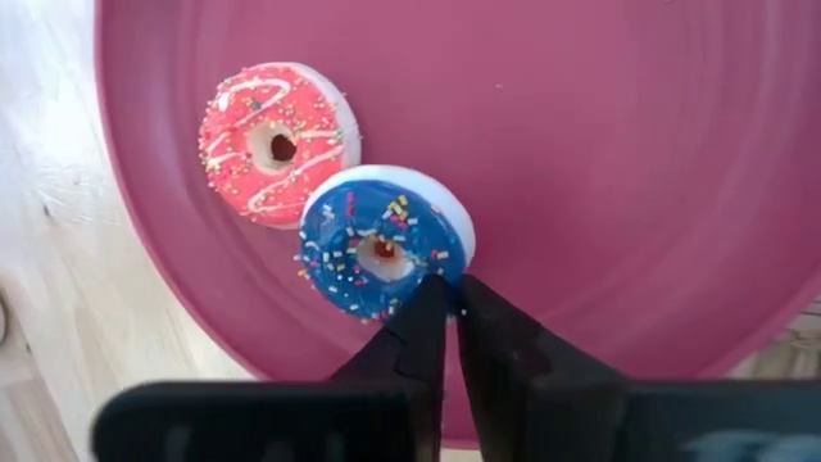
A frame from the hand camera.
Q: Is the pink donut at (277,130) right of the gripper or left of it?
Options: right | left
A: left
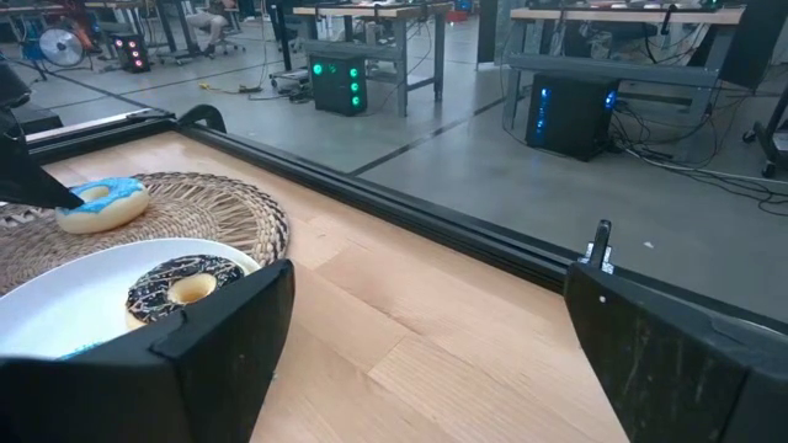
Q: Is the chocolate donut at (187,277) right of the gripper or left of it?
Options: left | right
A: left
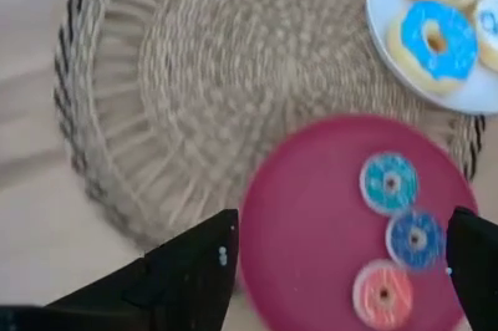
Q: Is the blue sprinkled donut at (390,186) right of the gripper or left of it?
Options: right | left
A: right
